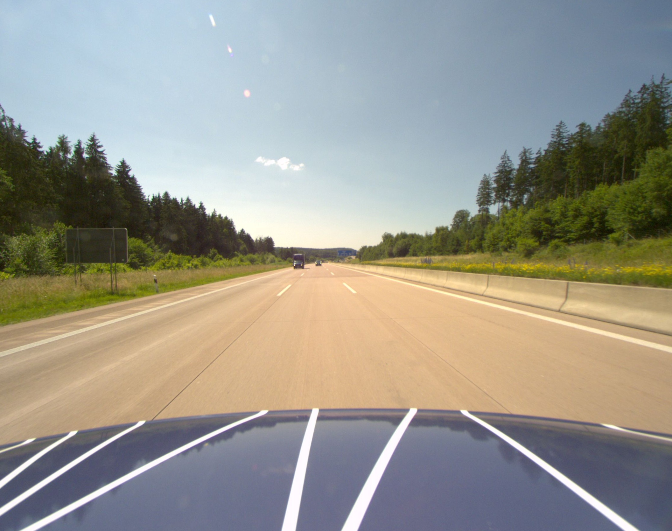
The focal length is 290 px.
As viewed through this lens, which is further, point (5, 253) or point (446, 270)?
point (5, 253)

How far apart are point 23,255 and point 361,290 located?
3381 centimetres

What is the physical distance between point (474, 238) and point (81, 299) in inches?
3276

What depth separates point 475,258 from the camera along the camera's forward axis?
6099cm

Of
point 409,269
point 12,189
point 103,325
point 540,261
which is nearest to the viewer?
point 103,325

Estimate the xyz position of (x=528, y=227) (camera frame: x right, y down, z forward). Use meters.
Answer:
(33.21, -6.57, 53.09)

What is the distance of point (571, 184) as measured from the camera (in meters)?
80.0

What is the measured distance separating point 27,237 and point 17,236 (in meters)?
5.58

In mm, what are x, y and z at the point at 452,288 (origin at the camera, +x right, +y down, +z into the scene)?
(5375, 1092, 14028)

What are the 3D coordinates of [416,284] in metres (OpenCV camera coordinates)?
(4.82, 1.18, 18.11)

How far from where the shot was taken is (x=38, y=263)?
95.8 feet

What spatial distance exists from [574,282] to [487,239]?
73.1 m

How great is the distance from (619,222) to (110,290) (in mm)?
54608

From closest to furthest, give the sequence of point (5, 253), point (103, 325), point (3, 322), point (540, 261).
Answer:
point (103, 325), point (3, 322), point (5, 253), point (540, 261)

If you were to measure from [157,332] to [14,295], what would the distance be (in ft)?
28.0

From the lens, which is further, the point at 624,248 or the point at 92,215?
the point at 92,215

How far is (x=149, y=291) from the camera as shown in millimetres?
16988

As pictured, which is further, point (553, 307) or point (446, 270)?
point (446, 270)

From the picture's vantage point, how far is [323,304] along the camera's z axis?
1088 centimetres

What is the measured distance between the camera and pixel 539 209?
55.6m

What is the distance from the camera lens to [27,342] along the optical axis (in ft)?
20.1

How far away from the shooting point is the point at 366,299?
1202cm

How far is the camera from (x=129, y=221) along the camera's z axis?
6368 centimetres
